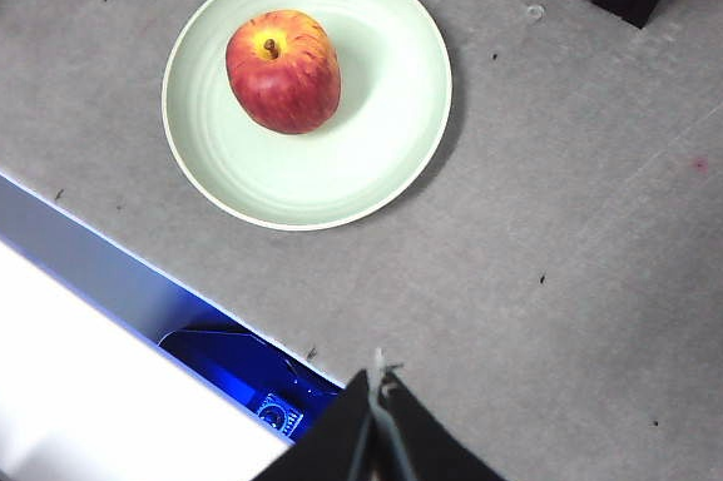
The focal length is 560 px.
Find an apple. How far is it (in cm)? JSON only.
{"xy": [282, 65], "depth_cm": 33.9}
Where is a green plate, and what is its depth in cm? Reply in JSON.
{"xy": [330, 177], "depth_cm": 39.4}
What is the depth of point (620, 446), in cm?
35.5
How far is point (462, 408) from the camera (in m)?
0.37
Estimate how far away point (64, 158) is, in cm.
41.3
